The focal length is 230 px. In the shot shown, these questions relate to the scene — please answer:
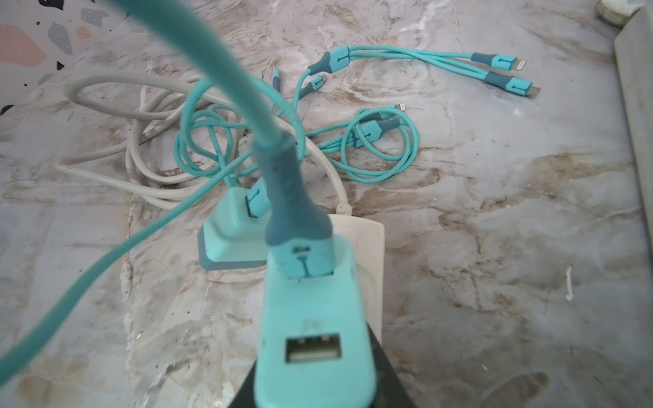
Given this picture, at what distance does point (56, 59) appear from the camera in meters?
0.377

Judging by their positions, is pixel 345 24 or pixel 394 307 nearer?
pixel 394 307

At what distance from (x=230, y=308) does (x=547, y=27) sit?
350 millimetres

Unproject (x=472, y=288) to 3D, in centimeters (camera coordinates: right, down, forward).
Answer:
(8.7, 4.6, 13.1)

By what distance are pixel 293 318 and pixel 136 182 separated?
225 millimetres

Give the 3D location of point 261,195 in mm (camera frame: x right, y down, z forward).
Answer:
(-29, -3, 111)

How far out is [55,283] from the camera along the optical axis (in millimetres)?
179

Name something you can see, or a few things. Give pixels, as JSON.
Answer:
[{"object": "teal plug", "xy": [310, 335]}]

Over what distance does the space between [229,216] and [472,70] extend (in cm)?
22.7

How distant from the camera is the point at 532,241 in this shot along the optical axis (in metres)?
0.136

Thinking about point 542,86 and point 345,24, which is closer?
point 542,86

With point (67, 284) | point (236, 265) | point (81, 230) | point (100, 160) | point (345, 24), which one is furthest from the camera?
point (345, 24)

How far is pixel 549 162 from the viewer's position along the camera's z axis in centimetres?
15.5

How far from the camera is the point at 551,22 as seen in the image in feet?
0.700

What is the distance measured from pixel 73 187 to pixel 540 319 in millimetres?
379

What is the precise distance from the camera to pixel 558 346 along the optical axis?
0.373 feet

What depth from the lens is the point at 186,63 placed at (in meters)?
0.289

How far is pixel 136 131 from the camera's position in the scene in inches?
8.50
